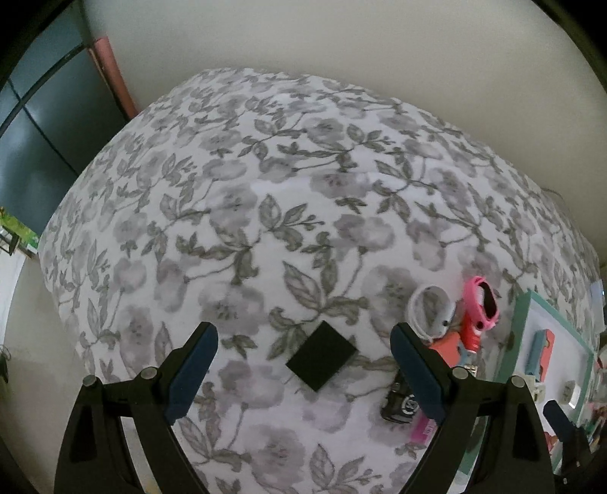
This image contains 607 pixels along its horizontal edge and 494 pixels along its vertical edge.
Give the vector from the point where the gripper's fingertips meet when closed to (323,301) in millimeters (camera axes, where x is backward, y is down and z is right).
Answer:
(-96, 4, 21)

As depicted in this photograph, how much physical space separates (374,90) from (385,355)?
0.508 meters

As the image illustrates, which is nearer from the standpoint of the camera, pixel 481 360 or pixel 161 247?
pixel 481 360

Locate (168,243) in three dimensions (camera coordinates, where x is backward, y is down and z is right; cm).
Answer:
(-25.9, -2.3, -16.9)

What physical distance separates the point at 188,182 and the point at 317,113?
0.243 m

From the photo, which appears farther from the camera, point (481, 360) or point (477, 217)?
point (477, 217)

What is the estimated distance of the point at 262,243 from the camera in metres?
0.253

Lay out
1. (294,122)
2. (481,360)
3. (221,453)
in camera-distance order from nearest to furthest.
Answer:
(221,453) < (481,360) < (294,122)

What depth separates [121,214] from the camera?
284 mm

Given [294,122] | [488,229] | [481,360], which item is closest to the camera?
[481,360]

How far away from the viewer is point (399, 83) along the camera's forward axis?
0.348m

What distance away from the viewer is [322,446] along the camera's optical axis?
0.561ft

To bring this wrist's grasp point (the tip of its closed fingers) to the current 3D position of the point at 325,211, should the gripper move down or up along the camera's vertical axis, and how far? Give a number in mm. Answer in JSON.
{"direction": "up", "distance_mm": 93}

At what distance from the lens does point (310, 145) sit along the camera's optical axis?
1.019 feet

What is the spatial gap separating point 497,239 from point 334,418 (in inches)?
12.15

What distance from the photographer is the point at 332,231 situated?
10.04 inches

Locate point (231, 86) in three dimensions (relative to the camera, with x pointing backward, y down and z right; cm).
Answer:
(-41.4, -40.7, -16.6)

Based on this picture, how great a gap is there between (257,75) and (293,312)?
551mm

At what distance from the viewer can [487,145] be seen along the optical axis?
1.059ft

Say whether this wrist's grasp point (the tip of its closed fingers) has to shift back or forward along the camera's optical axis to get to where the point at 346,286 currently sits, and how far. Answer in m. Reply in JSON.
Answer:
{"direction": "forward", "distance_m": 0.101}

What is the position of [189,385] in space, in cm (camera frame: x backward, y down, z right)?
(-7.6, 5.0, -4.5)

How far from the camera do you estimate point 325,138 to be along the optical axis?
31.6 centimetres

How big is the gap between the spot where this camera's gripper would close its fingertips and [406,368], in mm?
64

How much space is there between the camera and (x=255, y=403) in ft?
0.623

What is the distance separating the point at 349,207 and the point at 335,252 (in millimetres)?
61

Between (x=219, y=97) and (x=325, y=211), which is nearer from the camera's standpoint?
(x=325, y=211)

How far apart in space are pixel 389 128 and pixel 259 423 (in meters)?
0.444
